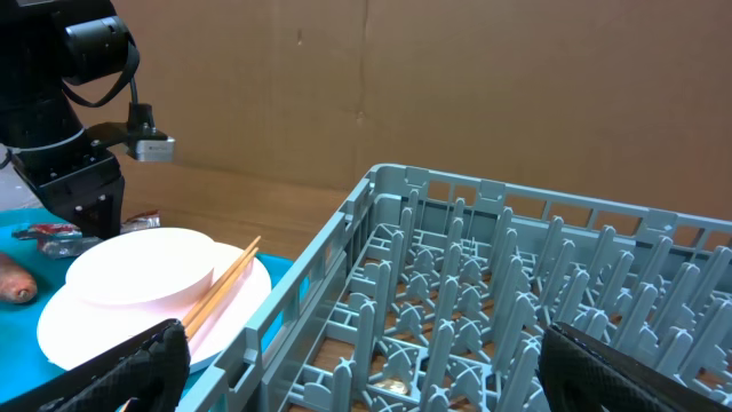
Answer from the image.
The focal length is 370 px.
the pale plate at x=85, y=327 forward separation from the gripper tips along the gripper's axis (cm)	15.7
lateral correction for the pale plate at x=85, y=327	left
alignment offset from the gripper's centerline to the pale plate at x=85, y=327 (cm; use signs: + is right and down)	-22.7, 14.5
